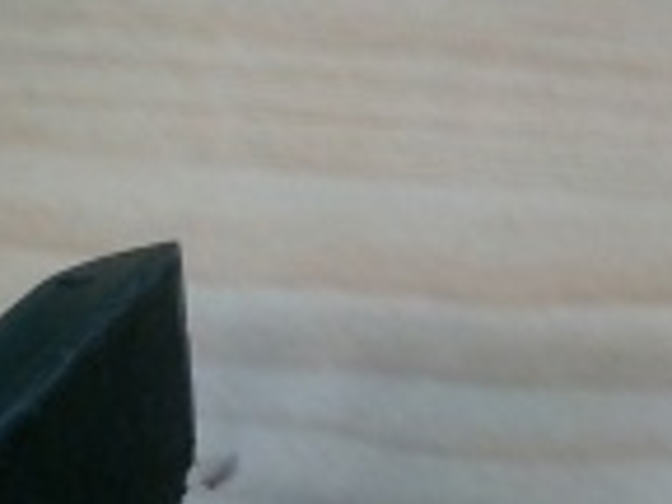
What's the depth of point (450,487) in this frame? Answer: Roughly 12cm from the viewpoint.
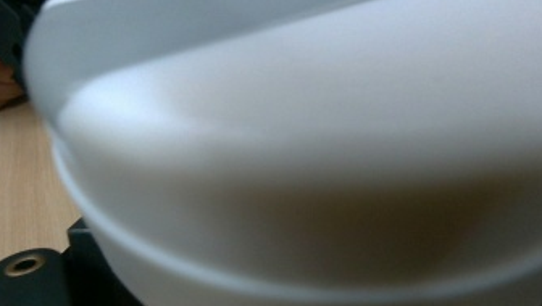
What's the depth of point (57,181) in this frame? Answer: Roughly 20cm from the viewpoint.
